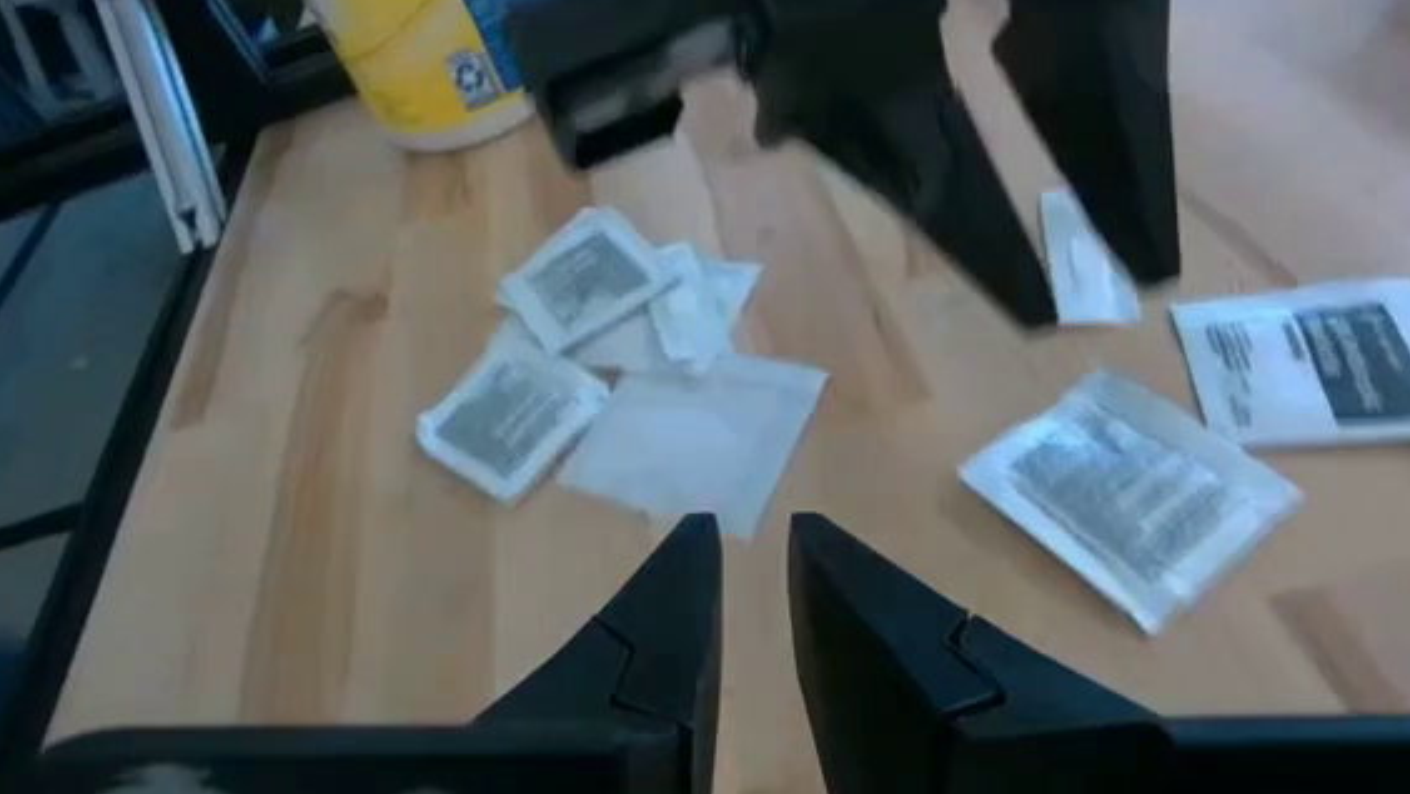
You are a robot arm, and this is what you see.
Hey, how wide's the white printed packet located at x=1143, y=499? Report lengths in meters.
0.055 m
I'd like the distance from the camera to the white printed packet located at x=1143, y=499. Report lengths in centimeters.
19.3 cm
